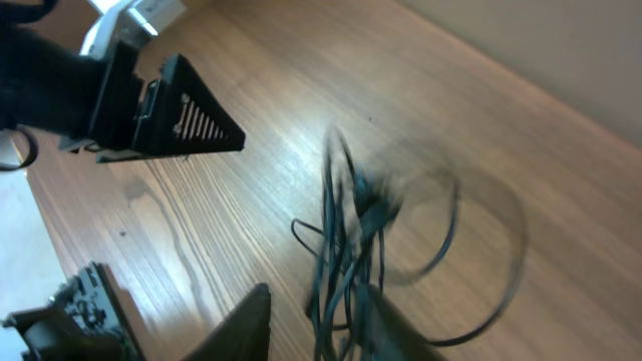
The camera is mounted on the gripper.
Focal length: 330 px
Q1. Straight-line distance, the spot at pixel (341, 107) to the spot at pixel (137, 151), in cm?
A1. 43.6 centimeters

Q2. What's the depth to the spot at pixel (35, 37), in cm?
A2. 18.3 centimeters

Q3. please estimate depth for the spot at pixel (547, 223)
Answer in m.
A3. 0.450 meters

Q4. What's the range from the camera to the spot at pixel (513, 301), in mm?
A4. 416 millimeters

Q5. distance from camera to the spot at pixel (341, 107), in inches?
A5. 22.9 inches

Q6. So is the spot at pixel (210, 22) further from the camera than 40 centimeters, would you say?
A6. yes

